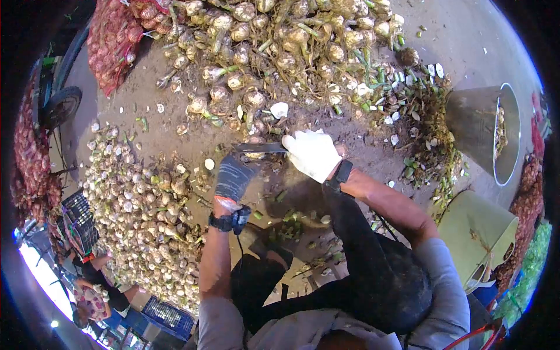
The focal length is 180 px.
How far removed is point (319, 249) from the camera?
2.225ft

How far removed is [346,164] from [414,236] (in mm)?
206

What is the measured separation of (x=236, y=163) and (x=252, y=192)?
10.25 inches

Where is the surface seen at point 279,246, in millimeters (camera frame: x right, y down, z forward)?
(-15, 263, 670)

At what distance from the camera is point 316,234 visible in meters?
0.655

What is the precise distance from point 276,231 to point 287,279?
0.292m

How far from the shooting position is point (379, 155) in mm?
528

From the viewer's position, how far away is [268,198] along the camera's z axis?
60.3 centimetres

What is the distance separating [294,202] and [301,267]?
0.350m

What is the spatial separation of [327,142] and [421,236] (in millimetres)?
273

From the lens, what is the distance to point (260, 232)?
63.9cm

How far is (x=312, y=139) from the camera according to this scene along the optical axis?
346 millimetres

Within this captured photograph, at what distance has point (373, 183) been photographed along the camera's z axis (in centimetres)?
33.4

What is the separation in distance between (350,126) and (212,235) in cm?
47.4

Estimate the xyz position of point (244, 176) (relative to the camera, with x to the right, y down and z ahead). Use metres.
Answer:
(-0.079, -0.007, 0.362)

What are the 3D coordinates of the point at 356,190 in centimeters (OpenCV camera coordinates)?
(14.2, 2.0, 33.1)

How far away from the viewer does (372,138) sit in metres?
0.511

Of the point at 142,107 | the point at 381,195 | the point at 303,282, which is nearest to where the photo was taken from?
the point at 381,195

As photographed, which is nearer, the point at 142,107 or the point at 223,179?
the point at 223,179

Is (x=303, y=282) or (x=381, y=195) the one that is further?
(x=303, y=282)

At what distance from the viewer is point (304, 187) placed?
0.588 metres

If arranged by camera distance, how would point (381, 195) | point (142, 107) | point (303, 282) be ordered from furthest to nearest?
point (303, 282)
point (142, 107)
point (381, 195)

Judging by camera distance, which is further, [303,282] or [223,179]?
[303,282]
